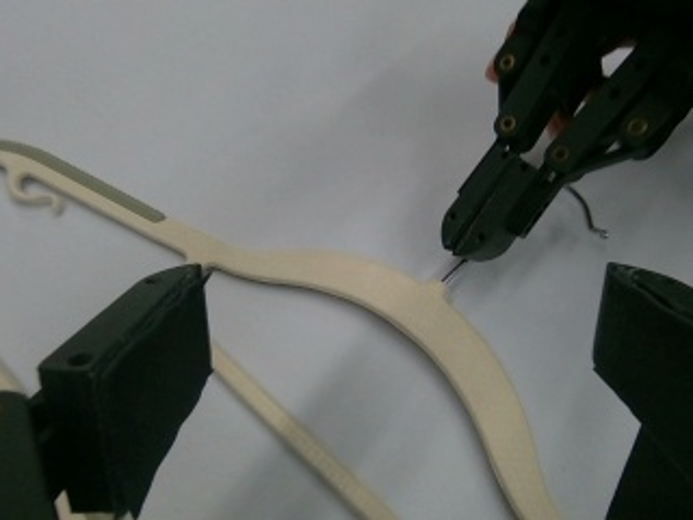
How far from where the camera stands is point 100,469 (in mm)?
65

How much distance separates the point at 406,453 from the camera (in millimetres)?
148

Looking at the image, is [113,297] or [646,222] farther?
[646,222]

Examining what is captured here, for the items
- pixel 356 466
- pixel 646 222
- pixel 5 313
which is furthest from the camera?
pixel 646 222

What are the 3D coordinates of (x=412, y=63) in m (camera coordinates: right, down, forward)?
(0.039, -0.116, 0.276)

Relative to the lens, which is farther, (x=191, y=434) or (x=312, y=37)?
(x=312, y=37)

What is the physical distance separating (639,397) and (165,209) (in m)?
0.18

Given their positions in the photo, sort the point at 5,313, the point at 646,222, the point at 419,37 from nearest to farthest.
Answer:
the point at 5,313
the point at 646,222
the point at 419,37

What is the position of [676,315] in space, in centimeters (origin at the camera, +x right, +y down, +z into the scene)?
(5.2, 0.9, 7.3)

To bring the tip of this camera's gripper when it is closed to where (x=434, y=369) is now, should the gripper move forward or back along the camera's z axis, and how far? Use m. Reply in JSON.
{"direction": "forward", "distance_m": 0.051}

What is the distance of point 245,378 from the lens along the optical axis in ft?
0.52

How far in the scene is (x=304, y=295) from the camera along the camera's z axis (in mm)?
179

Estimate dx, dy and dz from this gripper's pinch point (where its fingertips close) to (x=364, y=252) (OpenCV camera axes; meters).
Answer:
(-0.004, -0.011, 0.080)

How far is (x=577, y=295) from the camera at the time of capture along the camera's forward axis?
186 millimetres

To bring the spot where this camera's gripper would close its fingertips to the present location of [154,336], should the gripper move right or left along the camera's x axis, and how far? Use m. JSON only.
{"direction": "left", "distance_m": 0.042}

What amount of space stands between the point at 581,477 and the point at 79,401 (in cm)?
14.6

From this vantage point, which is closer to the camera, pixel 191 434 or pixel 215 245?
pixel 191 434

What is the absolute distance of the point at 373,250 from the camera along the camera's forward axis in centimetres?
19.4

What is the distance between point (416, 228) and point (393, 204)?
1.6cm

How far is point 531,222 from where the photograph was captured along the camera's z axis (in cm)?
16.7

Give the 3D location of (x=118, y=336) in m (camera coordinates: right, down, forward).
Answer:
(-0.033, 0.011, 0.069)

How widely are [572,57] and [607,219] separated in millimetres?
83

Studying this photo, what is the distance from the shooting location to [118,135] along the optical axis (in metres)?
0.23

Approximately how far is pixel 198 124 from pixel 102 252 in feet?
0.27

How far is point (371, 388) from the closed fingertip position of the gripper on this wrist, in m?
0.06

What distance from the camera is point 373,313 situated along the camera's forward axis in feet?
0.58

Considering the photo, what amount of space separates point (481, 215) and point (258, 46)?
0.18 meters
